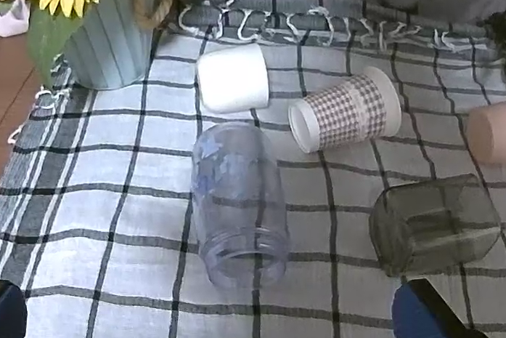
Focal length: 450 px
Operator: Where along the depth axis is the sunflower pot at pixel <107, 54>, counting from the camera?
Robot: 0.46 m.
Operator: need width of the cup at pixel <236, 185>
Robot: 0.06 m.
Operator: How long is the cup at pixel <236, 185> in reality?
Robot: 0.13 m.
